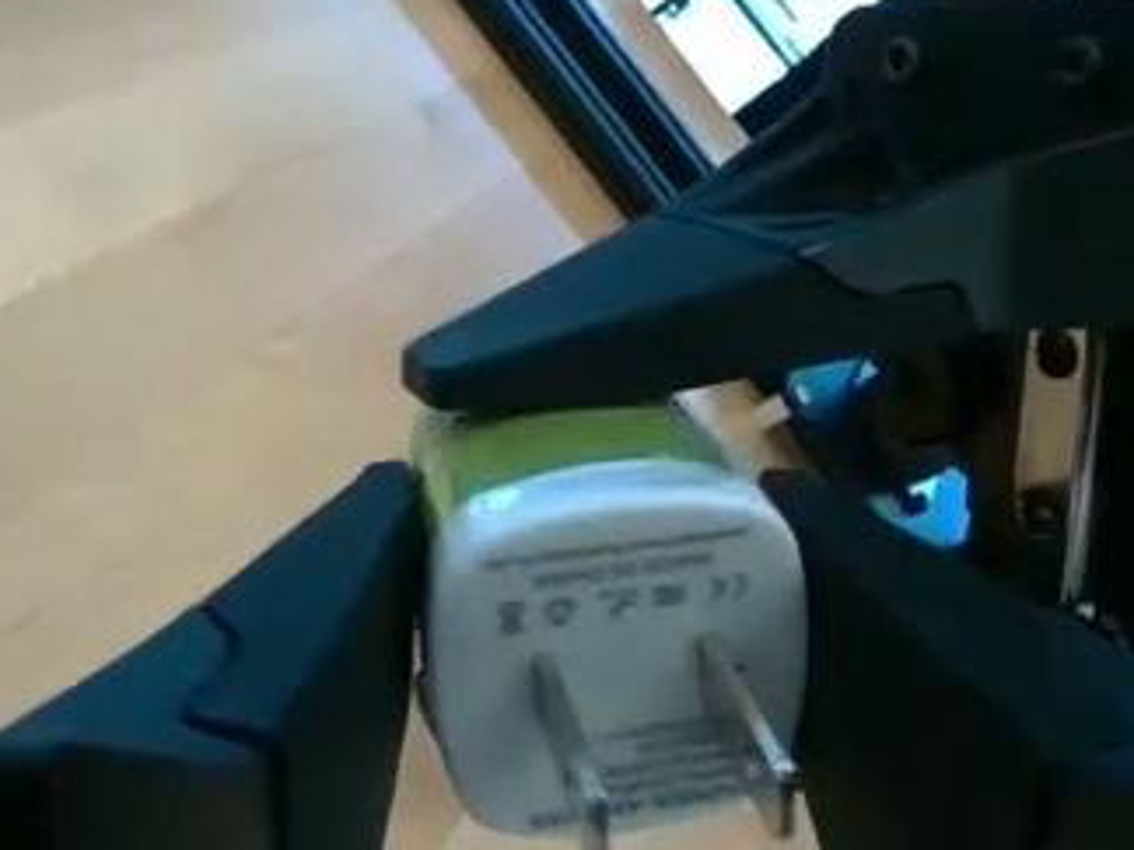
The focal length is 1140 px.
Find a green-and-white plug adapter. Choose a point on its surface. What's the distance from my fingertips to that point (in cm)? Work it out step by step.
Where the fingertips would meet: pixel (584, 517), depth ≈ 11.0 cm
Green-and-white plug adapter: pixel (614, 606), depth ≈ 8.7 cm
Forward = object depth − fingertip depth = 8.7 − 11.0 = -2.3 cm
Right of the fingertips ≈ 0.0 cm
Down from the fingertips ≈ 0.3 cm
Total distance = √(forward² + right² + down²) = √((-2.3)² + 0.0² + 0.3²) = 2.3 cm
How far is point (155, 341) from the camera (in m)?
0.33
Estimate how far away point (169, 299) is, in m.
0.34
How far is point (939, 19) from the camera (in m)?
0.13
